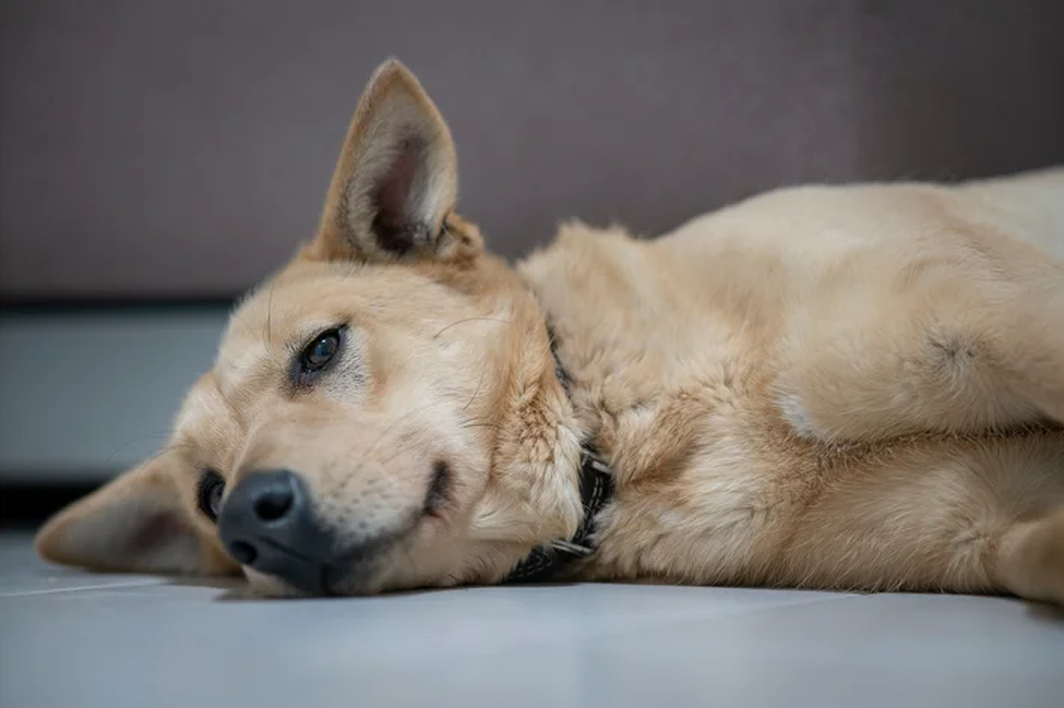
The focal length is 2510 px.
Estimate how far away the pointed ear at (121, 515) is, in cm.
101.0
